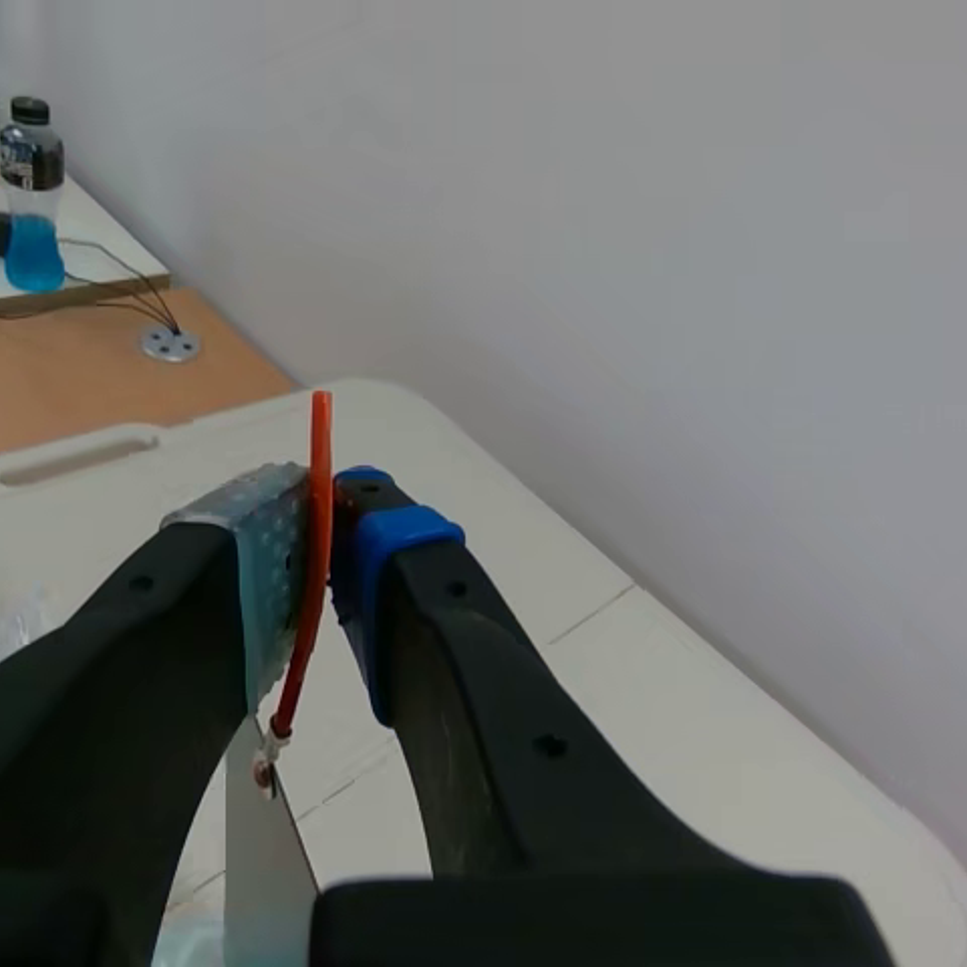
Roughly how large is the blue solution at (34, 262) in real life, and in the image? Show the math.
Real size: about 9.0 cm
Edge pixels: (34, 216), (34, 291)
Apparent size = 291 - 216 = 75 px
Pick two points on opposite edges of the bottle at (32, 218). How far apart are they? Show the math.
Real size: about 22.5 cm
Edge pixels: (32, 97), (32, 291)
Apparent size = 291 - 97 = 194 px
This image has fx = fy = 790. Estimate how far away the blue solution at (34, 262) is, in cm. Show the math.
Distance from the camera = focal length * real size / apparent size = 790 * 9.0 / 75 = 94.8 cm
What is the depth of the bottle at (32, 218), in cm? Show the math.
Distance from the camera = focal length * real size / apparent size = 790 * 22.5 / 194 = 91.6 cm
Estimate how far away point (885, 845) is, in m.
0.45
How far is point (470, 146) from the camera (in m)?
0.70
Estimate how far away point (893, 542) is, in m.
0.55
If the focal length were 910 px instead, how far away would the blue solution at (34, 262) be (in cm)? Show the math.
Distance from the camera = focal length * real size / apparent size = 910 * 9.0 / 75 = 109.2 cm
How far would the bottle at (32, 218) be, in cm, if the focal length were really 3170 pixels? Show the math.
Distance from the camera = focal length * real size / apparent size = 3170 * 22.5 / 194 = 367.7 cm
